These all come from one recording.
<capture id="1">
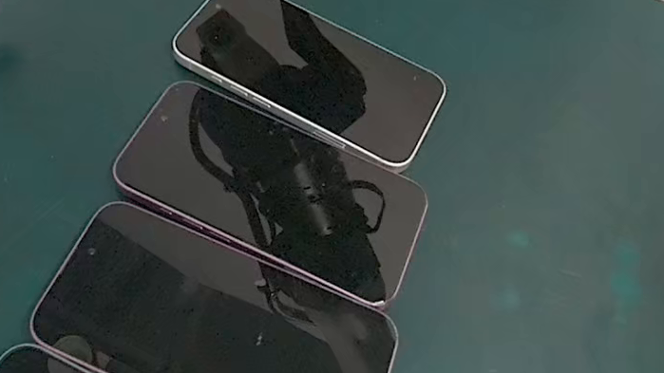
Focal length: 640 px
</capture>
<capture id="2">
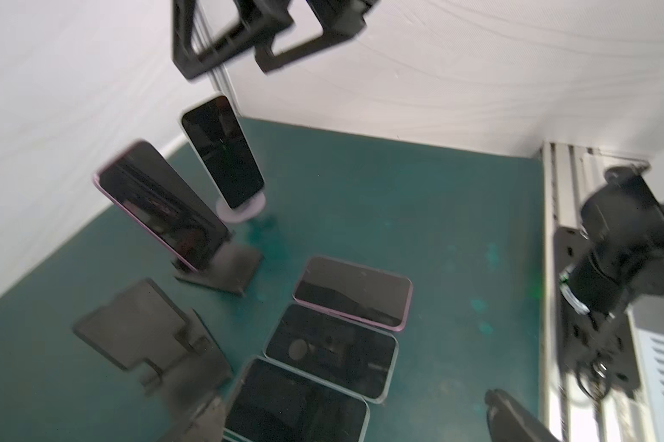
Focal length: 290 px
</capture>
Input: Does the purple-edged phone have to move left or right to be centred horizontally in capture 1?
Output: right
